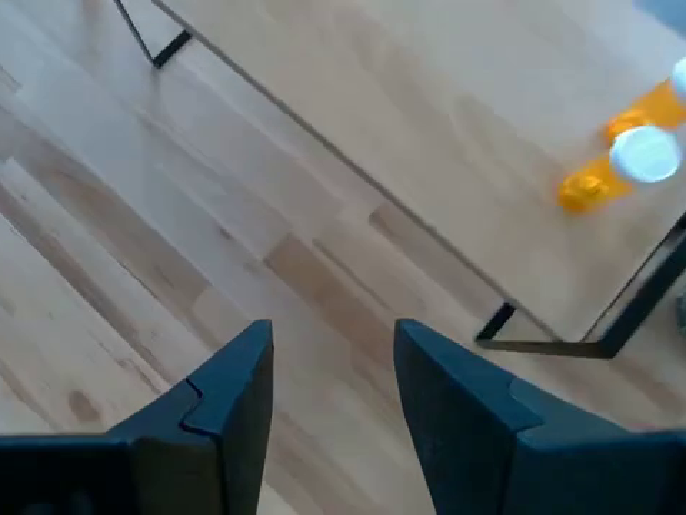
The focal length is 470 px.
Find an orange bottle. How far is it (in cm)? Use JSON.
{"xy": [642, 162], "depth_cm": 20.6}
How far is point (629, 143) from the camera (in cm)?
20.7
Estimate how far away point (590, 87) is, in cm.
28.0
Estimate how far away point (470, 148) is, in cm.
27.5
